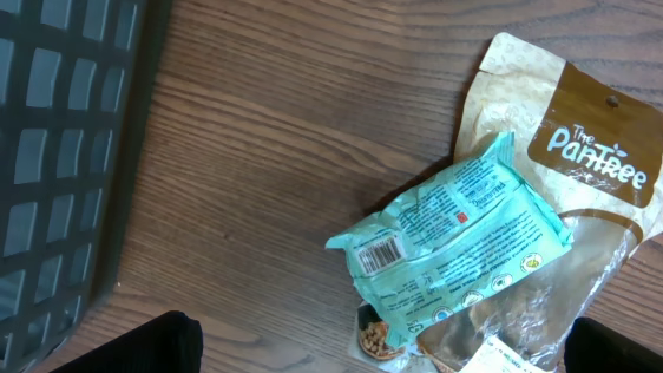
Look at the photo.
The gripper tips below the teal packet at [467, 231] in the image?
yes
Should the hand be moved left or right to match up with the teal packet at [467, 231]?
right
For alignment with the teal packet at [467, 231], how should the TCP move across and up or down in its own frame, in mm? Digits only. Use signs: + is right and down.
(50, 38)
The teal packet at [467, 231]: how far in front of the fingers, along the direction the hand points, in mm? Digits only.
114
